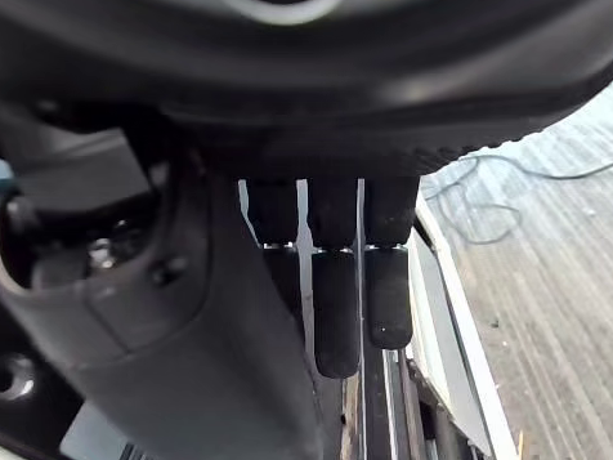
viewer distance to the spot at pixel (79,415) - 8.5 cm
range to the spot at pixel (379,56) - 4.9 cm
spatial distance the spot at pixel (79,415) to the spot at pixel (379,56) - 9.2 cm
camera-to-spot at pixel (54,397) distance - 8.2 cm
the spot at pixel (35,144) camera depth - 4.9 cm
